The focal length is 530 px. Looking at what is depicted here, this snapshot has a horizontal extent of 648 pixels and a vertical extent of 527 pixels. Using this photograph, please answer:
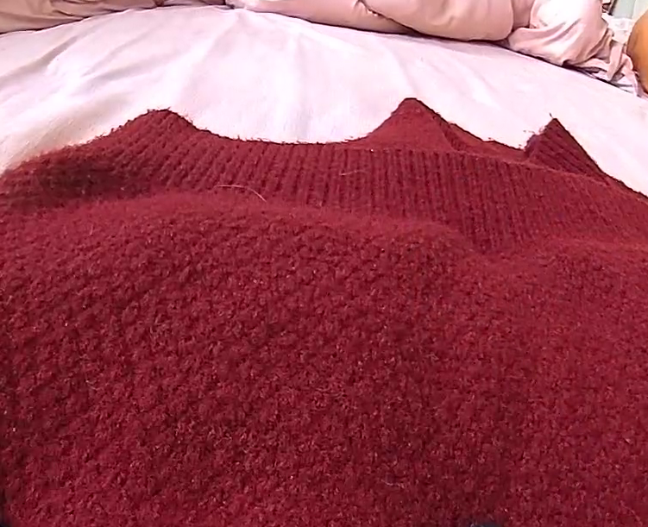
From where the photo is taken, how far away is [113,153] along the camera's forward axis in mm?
194

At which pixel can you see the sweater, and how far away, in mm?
[277, 447], 111 mm

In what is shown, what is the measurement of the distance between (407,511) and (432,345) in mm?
46

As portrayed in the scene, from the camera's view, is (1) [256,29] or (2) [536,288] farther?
(1) [256,29]

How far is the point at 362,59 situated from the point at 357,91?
0.426 feet

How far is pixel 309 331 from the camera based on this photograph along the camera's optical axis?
131 millimetres

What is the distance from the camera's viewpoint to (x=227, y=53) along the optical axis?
50.9 centimetres

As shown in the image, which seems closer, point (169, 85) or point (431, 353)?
point (431, 353)

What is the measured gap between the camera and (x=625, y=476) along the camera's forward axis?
4.62 inches

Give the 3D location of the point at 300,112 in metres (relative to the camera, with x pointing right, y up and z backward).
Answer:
(-0.014, 0.109, -0.373)

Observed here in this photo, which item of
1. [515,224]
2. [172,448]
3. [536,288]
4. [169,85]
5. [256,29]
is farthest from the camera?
[256,29]

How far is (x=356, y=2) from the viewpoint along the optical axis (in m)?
0.715

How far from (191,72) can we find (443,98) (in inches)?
8.68

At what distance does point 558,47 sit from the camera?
2.504 feet

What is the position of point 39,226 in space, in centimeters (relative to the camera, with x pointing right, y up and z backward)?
(-8.4, 1.4, -14.5)

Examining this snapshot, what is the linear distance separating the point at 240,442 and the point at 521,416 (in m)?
0.073

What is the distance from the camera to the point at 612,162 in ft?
1.336

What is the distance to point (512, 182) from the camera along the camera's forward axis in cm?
22.2
